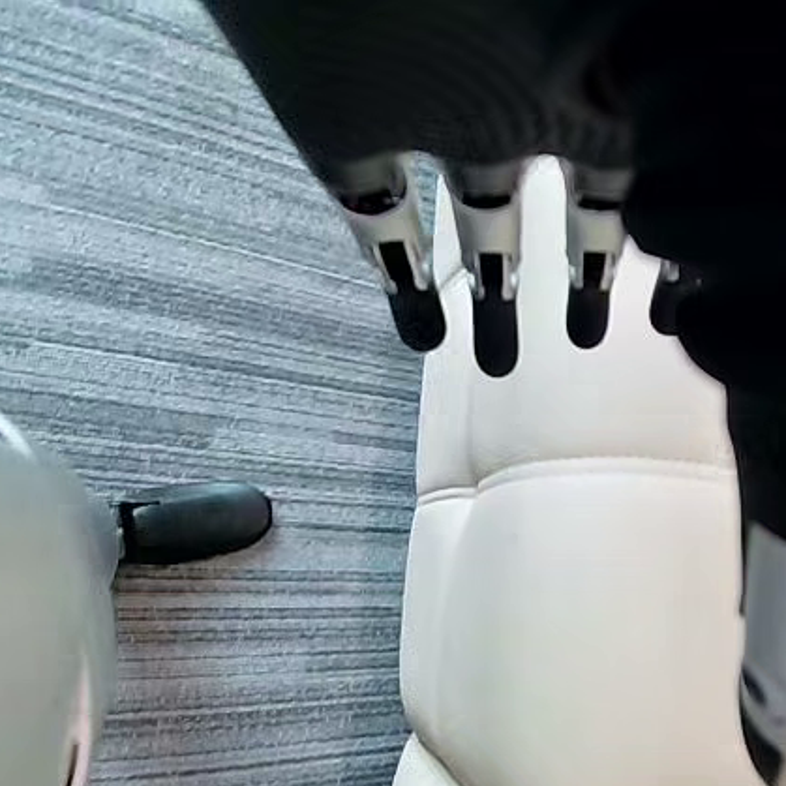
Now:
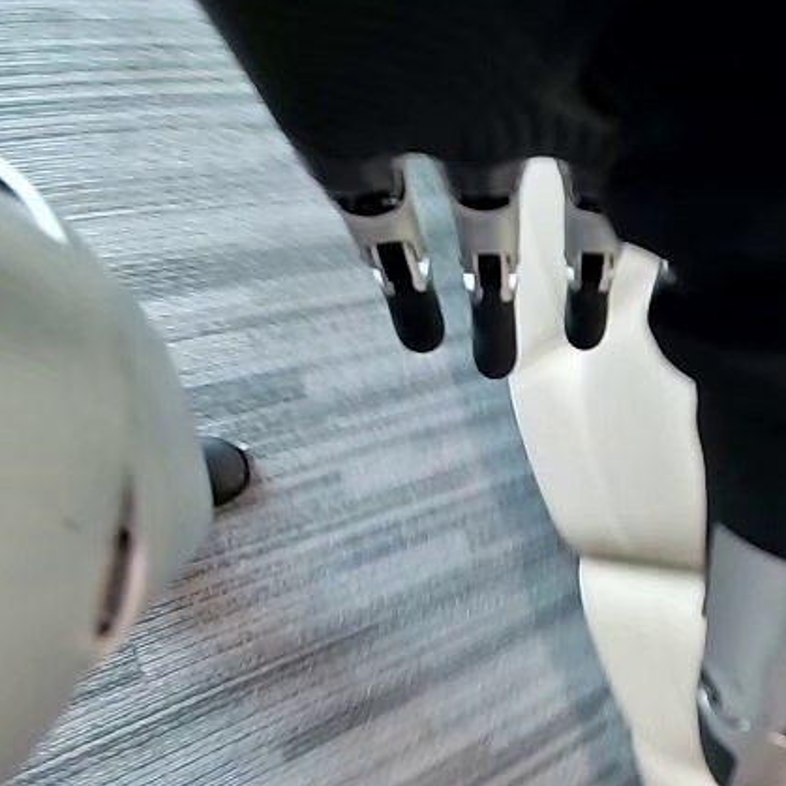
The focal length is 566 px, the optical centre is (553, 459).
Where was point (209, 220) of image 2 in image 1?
[203, 281]
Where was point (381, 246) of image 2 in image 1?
on the gripper
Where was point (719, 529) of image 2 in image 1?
on the gripper
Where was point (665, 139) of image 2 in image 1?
on the gripper
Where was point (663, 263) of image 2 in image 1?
on the gripper
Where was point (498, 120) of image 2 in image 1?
on the gripper
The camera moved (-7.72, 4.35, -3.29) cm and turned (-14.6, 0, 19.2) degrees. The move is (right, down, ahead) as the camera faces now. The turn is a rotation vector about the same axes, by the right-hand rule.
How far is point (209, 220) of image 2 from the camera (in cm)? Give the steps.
Match in image 1: (203, 281)
Lens distortion: small
Corrected for the turn = (203, 281) rotated by (14.6, 0, -19.2) degrees = (103, 253)
Shift in x = 103 - 209 = -106 px
Pixels from centre = 103 - 553 = -450 px
Depth = (focal length × move right - pixels from centre × move ahead) / shift = (566 × (-7.72) - (-450) × (-3.29)) / (-106) = (-4369.52 - 1480.5) / (-106) = -5850.02 / (-106) = 55.2 cm
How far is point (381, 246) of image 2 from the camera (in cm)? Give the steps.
Match in image 1: it moves with the camera, so can't triangulate
Depth ≈ 13.3 cm
